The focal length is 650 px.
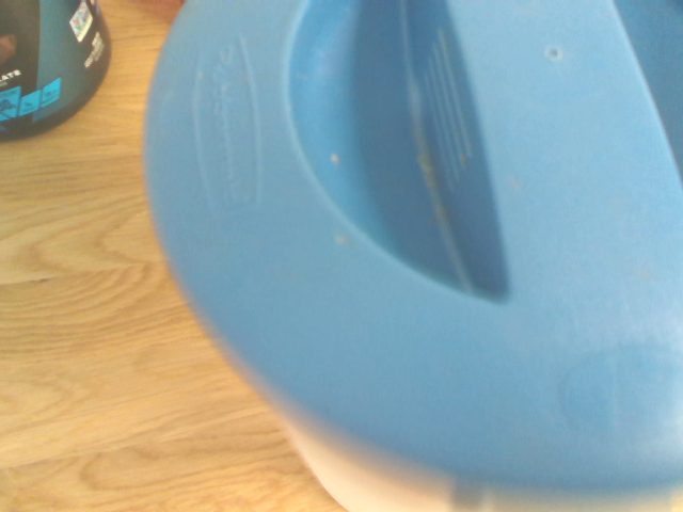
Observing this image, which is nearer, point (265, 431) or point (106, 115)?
point (265, 431)

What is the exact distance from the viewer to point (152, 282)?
1.189 ft

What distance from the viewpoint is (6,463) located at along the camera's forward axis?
31.5 centimetres

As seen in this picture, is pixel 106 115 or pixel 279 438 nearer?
pixel 279 438

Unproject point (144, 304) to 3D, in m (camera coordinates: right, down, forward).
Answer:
(-0.109, 0.030, 0.356)

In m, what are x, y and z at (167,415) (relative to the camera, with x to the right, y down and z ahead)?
(-0.088, 0.083, 0.328)

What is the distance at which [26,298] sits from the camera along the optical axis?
35.6 cm

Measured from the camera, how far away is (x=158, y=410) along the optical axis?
12.96 inches

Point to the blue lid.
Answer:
(427, 244)

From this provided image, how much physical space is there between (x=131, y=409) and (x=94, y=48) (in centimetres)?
22.2

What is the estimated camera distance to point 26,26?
1.154 feet

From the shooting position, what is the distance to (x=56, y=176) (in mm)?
394

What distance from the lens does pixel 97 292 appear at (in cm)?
35.9

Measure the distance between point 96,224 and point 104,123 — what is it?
0.075m

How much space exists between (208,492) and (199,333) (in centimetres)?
8.1

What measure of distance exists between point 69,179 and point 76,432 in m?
0.153

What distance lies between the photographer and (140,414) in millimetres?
328
